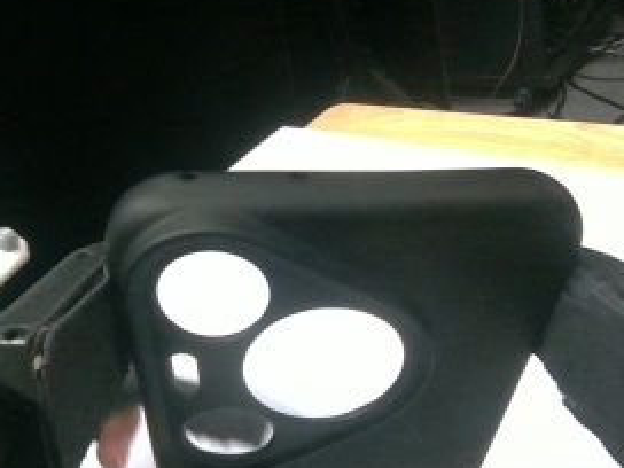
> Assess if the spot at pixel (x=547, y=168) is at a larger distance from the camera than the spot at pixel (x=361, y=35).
No
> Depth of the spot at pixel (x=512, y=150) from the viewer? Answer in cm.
The spot at pixel (x=512, y=150) has a depth from the camera of 47.9 cm.
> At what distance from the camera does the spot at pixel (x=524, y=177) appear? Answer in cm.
The estimated depth of the spot at pixel (x=524, y=177) from the camera is 8.0 cm.
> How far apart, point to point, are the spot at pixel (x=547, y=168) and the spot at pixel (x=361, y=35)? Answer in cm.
The actual distance between the spot at pixel (x=547, y=168) and the spot at pixel (x=361, y=35) is close to 120.0 cm.
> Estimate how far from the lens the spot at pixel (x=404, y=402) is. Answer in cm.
The distance from the camera to the spot at pixel (x=404, y=402) is 9.3 cm.
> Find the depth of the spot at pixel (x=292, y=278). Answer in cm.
By my estimate, the spot at pixel (x=292, y=278) is 7.8 cm from the camera.
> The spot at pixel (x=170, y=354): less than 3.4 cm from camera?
No
